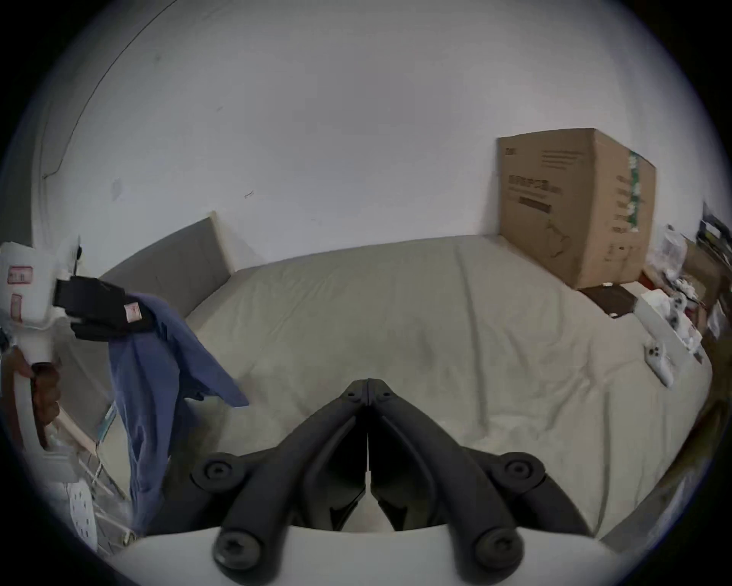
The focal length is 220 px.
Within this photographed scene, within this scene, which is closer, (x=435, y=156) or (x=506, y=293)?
(x=506, y=293)

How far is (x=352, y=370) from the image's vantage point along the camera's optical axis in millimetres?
405

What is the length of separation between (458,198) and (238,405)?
3.712 feet

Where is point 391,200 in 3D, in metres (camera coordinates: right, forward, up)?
(0.120, 0.948, 0.432)

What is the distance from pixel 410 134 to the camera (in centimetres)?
78.2

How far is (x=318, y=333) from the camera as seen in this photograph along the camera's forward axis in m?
0.522

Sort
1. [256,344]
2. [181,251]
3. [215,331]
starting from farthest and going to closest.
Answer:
[181,251] → [215,331] → [256,344]

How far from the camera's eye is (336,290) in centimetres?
70.0

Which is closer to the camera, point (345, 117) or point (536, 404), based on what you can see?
point (536, 404)

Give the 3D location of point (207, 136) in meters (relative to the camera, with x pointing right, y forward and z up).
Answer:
(-0.854, 0.749, 0.846)

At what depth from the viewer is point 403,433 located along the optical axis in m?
0.066

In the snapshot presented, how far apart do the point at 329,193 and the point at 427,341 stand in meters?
0.818

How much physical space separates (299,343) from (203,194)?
1.107 meters

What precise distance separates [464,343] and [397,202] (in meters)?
0.761

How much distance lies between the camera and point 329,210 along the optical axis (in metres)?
0.983

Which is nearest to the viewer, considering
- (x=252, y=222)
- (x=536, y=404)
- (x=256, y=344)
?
(x=536, y=404)

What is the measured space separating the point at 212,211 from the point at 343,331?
1.092 metres

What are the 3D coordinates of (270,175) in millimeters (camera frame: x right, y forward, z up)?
(-464, 892, 574)

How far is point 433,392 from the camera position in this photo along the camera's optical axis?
33.0 cm

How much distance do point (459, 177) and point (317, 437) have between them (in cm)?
110.0

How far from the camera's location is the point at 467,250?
81.7cm

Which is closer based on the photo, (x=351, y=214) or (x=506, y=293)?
(x=506, y=293)

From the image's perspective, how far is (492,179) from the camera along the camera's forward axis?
850 mm
